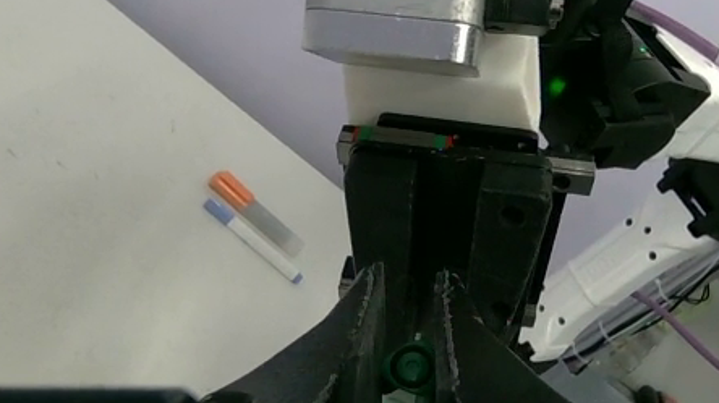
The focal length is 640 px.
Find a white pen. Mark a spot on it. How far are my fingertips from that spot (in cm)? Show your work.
Where the fingertips would meet: pixel (414, 285), depth ≈ 14.9 cm
White pen: pixel (224, 214), depth ≈ 63.4 cm
Ahead = object depth − fingertip depth = 63.4 − 14.9 = 48.5 cm
Right of the fingertips ≈ -21.0 cm
Down from the fingertips ≈ -1.3 cm
Distance = √(ahead² + right² + down²) = √(48.5² + (-21.0)² + (-1.3)²) = 52.9 cm
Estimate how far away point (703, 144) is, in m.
0.37
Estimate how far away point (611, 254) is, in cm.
54.8
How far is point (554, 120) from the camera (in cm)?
29.8
